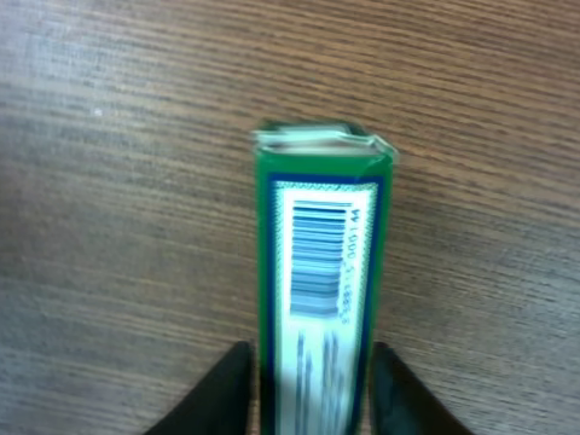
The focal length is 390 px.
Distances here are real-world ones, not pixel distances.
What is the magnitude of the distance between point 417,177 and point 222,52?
0.077 metres

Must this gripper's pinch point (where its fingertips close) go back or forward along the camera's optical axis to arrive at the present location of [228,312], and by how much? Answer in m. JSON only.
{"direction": "forward", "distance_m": 0.041}

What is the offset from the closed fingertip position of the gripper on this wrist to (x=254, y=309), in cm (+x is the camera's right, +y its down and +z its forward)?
(-1.7, -0.3, 4.0)

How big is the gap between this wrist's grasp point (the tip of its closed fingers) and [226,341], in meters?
0.050

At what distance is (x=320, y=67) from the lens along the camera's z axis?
5.09 inches

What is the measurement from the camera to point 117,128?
0.134 m

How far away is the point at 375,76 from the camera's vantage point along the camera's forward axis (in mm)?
128

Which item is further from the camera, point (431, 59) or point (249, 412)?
point (431, 59)

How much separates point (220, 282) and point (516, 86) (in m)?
0.119

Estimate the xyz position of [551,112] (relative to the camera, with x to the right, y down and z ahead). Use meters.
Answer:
(0.088, -0.035, 0.126)

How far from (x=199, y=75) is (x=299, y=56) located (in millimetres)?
34

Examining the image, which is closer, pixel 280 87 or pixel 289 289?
pixel 289 289

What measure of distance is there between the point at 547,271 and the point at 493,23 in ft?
0.280

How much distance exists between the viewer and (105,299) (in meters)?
0.138

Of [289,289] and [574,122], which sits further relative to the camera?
[574,122]

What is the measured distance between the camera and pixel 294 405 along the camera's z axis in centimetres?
8.1

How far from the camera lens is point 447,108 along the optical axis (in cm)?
12.8

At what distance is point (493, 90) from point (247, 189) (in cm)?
8.9

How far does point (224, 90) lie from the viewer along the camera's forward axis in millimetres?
132

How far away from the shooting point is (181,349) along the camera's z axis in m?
0.137

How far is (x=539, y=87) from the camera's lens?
12.5 cm

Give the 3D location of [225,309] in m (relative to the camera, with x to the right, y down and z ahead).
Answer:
(-0.022, 0.032, 0.136)

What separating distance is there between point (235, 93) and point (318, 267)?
0.256 feet

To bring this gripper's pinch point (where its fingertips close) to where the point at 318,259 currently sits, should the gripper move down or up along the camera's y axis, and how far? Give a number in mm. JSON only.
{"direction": "up", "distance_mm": 26}

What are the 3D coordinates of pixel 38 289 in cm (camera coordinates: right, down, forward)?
(-8.7, 2.5, 13.9)
